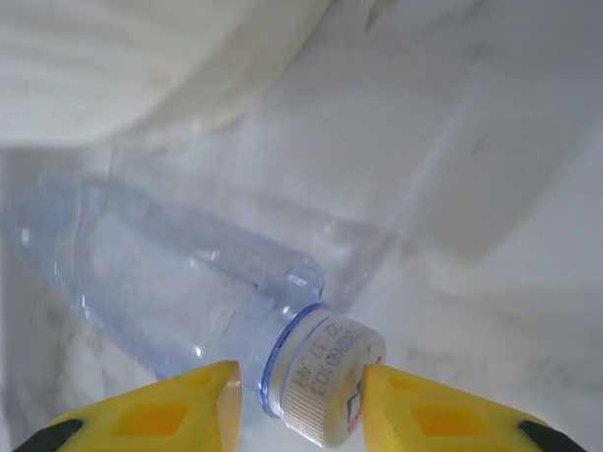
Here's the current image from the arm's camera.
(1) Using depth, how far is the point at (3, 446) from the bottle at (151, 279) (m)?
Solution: 0.342 m.
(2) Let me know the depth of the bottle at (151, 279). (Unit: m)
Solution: 0.197 m.
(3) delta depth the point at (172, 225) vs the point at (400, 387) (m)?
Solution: 0.108 m.
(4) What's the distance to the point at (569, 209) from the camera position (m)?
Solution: 0.093 m.
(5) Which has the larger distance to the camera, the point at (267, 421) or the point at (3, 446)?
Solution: The point at (3, 446).
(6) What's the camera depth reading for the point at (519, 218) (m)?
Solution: 0.100 m.
